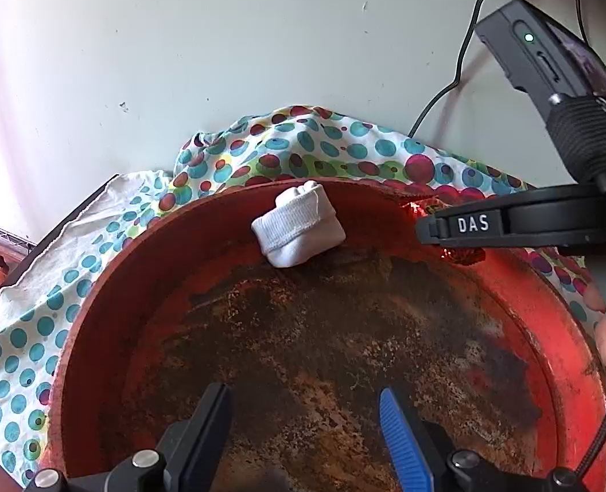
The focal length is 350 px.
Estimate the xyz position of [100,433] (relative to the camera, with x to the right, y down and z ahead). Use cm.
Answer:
(-10.6, 9.2, 14.0)

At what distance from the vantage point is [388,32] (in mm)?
350

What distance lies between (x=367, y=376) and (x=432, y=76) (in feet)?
1.147

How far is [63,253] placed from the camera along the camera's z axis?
441 mm

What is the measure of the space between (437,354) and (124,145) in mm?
611

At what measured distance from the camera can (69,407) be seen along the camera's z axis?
0.404 feet

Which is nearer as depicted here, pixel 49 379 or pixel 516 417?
pixel 516 417

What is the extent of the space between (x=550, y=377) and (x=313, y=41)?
0.428 m

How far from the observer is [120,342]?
0.593 feet

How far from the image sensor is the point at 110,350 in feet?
0.561

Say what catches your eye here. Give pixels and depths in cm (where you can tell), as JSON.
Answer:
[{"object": "worn round red tray", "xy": [575, 359], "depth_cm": 18.1}, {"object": "rolled white sock", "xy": [298, 233], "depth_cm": 22.9}, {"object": "red wrapper", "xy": [463, 257]}]

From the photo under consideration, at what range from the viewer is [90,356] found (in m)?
0.153

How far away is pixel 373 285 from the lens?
0.247 meters

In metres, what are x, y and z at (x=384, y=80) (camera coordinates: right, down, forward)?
(0.097, -0.205, 0.389)

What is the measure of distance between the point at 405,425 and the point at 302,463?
3.66 inches

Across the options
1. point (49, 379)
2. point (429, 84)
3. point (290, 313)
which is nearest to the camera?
point (290, 313)

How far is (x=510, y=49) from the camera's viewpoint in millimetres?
105

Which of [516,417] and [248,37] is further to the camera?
[248,37]
